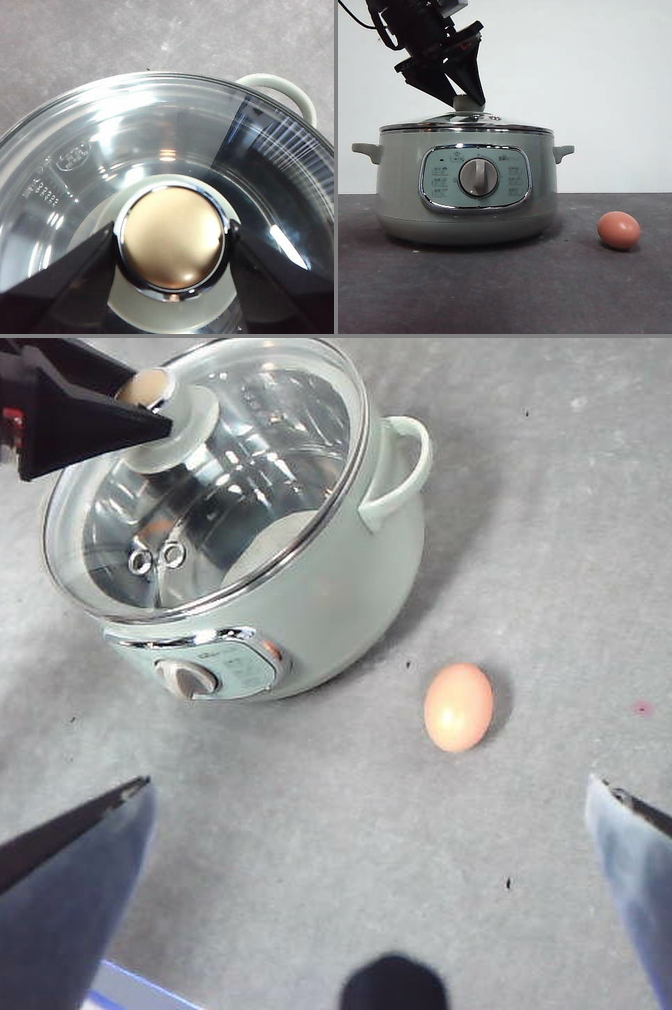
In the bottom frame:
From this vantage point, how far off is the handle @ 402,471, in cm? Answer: I'd estimate 38.7 centimetres.
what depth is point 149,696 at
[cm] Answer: Around 53.3 centimetres.
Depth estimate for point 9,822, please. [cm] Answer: The camera is 53.0 centimetres from point 9,822.
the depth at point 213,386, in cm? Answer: The camera is 43.6 centimetres from point 213,386.
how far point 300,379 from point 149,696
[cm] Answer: Best guess: 27.4 centimetres.
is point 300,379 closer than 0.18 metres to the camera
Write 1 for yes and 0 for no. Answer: 0
